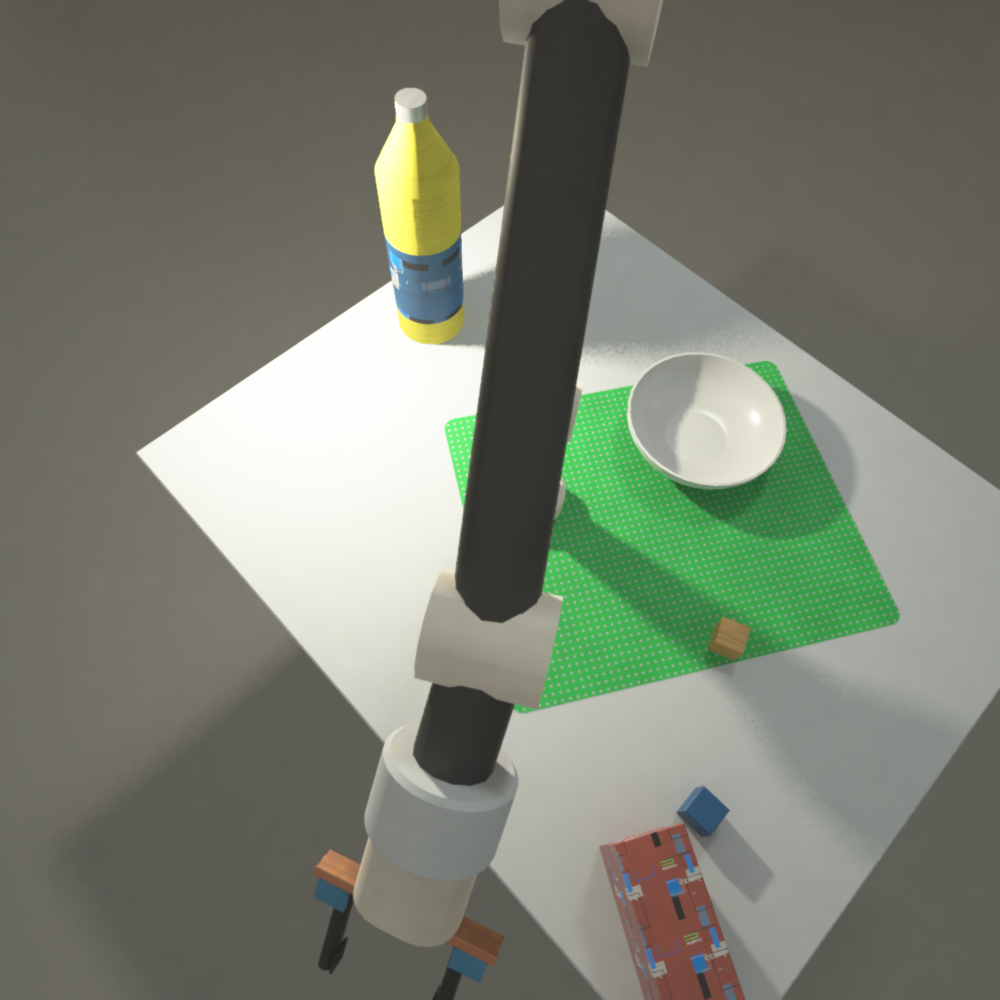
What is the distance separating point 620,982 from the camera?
631 millimetres

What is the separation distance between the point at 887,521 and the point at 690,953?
526 millimetres

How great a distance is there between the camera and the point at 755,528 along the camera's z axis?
830 millimetres

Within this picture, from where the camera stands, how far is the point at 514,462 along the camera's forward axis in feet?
1.03

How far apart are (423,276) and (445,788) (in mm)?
628

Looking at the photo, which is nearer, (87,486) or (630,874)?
(630,874)

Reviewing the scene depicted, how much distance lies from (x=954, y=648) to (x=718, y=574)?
25.8 cm

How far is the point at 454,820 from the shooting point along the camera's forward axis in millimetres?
339

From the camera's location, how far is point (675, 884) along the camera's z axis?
58.6cm

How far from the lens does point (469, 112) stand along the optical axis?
246.6cm

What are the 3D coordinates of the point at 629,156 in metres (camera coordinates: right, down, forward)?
(0.431, -1.143, 2.385)

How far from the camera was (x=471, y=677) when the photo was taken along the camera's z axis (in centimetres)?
33.3

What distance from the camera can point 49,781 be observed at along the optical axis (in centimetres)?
149.1

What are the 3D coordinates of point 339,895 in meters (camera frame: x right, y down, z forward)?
(-0.088, 0.218, 0.394)

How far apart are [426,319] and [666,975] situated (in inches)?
28.30

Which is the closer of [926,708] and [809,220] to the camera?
[926,708]

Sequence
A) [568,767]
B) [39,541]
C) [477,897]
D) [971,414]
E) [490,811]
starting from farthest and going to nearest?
[971,414] > [39,541] > [477,897] > [568,767] > [490,811]
